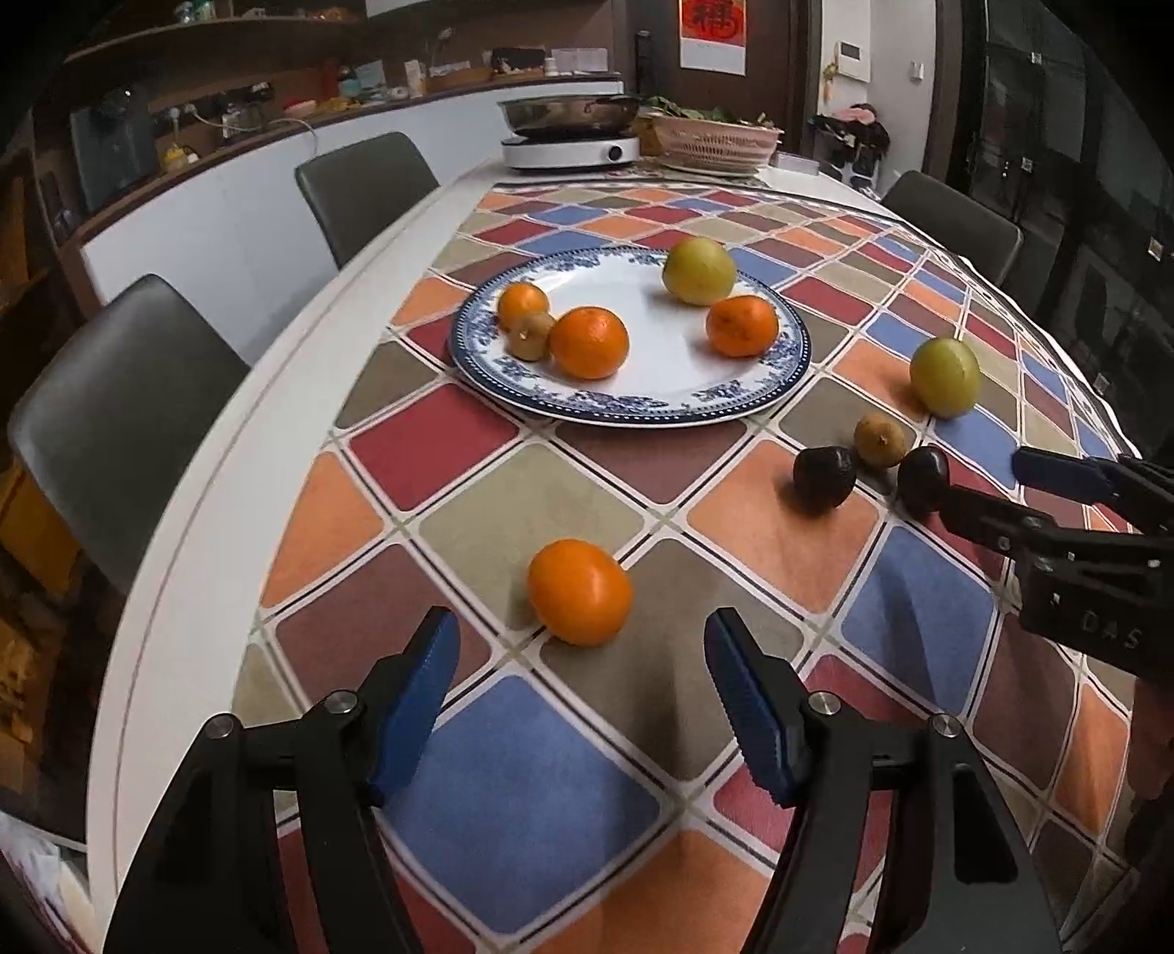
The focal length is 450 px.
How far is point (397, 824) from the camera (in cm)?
10.6
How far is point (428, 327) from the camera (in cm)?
28.4
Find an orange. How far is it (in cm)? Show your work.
Pixel: (580, 591)
Endpoints: (537, 552), (618, 633)
Size in pixels = √((618 - 537)² + (633 - 552)²) = 115 px
Physical size ≈ 3.5 cm
Depth = focal length × physical size / size in pixels = 450 × 3.5 / 115 = 13.7 cm
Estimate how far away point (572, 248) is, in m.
0.364
